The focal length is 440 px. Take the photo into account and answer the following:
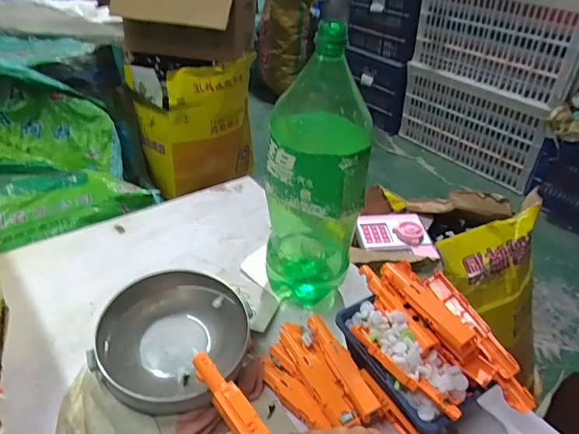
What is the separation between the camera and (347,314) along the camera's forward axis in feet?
1.501

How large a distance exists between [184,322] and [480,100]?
1.665 meters

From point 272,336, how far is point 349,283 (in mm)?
140

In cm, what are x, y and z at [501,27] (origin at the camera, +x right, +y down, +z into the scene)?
(76.4, -68.3, 157.0)

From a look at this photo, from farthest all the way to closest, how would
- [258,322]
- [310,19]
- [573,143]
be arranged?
[310,19] → [573,143] → [258,322]

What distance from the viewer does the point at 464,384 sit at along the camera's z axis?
1.330 ft

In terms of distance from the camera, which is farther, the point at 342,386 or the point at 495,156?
the point at 495,156

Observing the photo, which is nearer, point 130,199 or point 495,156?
point 130,199

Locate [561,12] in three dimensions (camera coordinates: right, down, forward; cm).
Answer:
(84.7, -63.9, 135.7)

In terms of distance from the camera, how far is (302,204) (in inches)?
17.90

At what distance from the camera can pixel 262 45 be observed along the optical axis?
7.515 ft

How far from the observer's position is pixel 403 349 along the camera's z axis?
16.33 inches

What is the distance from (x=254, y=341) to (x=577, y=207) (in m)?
1.503

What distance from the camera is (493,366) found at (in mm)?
418

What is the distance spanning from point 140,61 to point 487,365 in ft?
3.313

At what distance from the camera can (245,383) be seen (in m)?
0.442

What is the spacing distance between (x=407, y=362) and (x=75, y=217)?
0.530 m

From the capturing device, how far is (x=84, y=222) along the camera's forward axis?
2.235 ft

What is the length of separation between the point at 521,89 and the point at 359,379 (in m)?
1.537

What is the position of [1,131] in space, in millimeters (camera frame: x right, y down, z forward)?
(-570, -171, 864)

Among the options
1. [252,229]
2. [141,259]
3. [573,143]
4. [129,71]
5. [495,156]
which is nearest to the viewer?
[141,259]

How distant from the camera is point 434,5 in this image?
1723 mm

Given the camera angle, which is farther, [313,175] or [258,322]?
[258,322]
